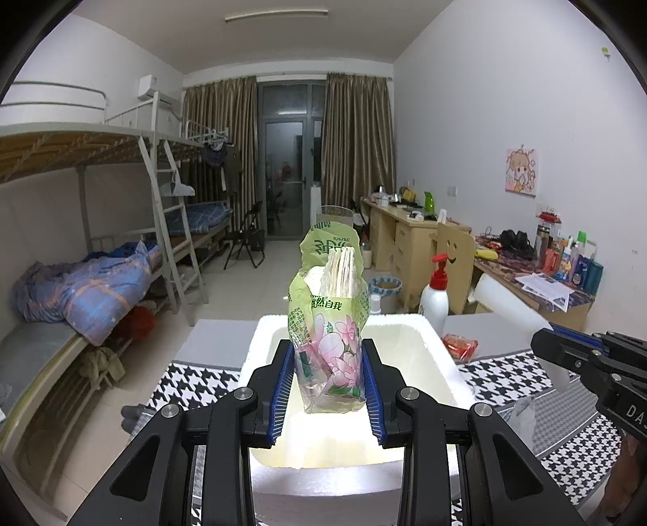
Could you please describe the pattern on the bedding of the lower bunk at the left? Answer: The bedding has a blue and reddish plaid pattern.
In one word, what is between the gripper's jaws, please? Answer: Packet
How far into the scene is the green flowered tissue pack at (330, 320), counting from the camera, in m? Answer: 0.10m or so.
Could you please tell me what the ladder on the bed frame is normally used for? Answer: It is used for climbing up to and down from the top bunk.
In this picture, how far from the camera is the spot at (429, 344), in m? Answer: 0.21m from the camera.
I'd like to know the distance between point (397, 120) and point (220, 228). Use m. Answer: I'd say 2.90m.
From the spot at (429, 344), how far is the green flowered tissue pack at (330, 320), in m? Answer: 0.14m or so.
